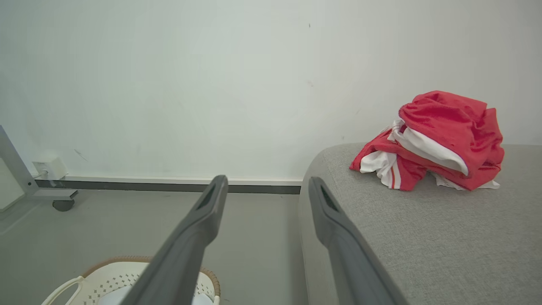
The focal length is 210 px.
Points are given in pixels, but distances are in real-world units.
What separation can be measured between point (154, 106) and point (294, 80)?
0.474m

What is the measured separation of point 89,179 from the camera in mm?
841

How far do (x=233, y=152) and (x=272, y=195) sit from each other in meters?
0.240

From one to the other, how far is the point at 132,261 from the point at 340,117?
0.699 metres

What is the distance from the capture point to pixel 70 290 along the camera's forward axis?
0.492m

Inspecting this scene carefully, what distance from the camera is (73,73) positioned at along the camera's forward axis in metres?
0.642

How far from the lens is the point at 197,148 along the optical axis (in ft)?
2.513

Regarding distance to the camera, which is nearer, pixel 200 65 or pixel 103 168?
pixel 200 65

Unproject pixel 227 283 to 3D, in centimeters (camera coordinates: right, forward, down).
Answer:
(-11.3, 54.3, 30.7)

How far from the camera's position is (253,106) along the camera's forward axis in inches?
26.81

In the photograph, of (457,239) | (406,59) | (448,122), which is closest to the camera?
(457,239)

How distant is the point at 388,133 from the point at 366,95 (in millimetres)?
350

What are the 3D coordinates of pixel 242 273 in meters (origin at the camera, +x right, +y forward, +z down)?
(-0.077, 0.567, 0.291)

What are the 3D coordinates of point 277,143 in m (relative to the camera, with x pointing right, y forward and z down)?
(0.028, 0.746, -0.089)

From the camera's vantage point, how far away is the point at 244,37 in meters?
0.582

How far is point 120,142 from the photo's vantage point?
76.6 cm

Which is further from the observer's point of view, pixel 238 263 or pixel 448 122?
pixel 238 263

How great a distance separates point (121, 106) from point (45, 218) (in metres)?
0.526

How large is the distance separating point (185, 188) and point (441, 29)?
3.312ft

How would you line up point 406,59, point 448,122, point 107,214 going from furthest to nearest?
point 107,214 > point 406,59 > point 448,122

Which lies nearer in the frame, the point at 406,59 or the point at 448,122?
the point at 448,122

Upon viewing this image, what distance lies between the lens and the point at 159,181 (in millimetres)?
836

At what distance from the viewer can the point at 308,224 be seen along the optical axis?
415mm
